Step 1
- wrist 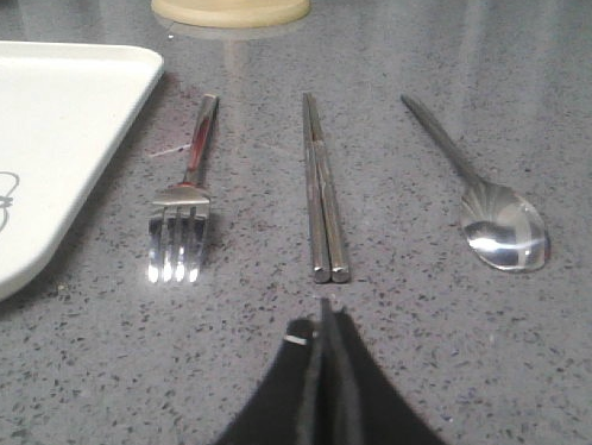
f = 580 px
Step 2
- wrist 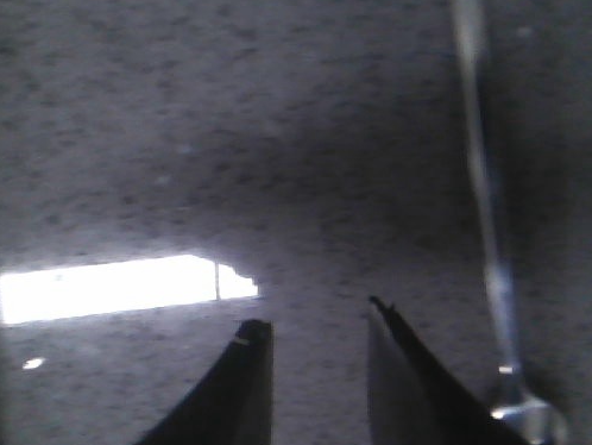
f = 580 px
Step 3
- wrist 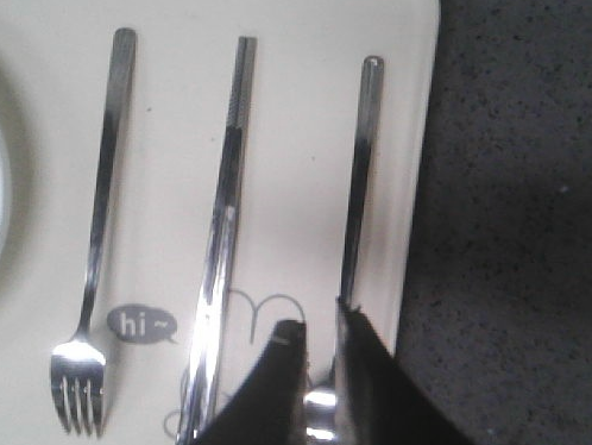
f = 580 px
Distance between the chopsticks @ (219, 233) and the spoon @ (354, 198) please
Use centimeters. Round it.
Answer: The vector from the chopsticks @ (219, 233) to the spoon @ (354, 198) has a length of 6 centimetres.
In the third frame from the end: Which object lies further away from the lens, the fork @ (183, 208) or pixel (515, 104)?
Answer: Of the fork @ (183, 208) and pixel (515, 104), the one sitting further away is pixel (515, 104).
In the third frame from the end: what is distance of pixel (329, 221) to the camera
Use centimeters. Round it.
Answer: Pixel (329, 221) sits 26 centimetres from the camera.
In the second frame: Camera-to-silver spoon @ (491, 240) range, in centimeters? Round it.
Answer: Measured from the camera, the silver spoon @ (491, 240) is 20 centimetres away.
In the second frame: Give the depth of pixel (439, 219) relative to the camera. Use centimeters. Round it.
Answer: The camera's distance to pixel (439, 219) comes out to 20 centimetres.
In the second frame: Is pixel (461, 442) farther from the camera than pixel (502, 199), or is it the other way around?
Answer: Comparing how far pixel (461, 442) and pixel (502, 199) are from the camera, the farther is pixel (502, 199).
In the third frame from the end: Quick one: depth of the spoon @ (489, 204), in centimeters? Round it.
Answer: The depth of the spoon @ (489, 204) is 27 centimetres.
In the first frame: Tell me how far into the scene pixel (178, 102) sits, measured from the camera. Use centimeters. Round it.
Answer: The z-distance from the camera to pixel (178, 102) is 37 centimetres.
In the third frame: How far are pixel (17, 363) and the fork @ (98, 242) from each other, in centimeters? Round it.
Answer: The 3D distance between pixel (17, 363) and the fork @ (98, 242) comes to 7 centimetres.
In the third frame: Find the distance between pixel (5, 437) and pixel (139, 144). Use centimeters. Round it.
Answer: The straight-line distance between pixel (5, 437) and pixel (139, 144) is 15 centimetres.
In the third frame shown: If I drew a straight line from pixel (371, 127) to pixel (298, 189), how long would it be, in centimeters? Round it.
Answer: The 3D distance between pixel (371, 127) and pixel (298, 189) comes to 4 centimetres.
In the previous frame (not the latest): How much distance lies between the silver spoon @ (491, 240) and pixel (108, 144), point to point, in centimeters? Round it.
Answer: Going straight from the silver spoon @ (491, 240) to pixel (108, 144) covers 13 centimetres.
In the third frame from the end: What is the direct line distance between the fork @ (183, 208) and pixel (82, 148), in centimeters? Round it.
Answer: The actual distance between the fork @ (183, 208) and pixel (82, 148) is close to 10 centimetres.
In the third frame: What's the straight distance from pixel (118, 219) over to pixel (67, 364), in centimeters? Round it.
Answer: Measured point to point, pixel (118, 219) and pixel (67, 364) are 7 centimetres apart.
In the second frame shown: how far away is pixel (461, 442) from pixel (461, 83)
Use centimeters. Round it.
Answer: Pixel (461, 83) and pixel (461, 442) sit about 14 centimetres from each other.
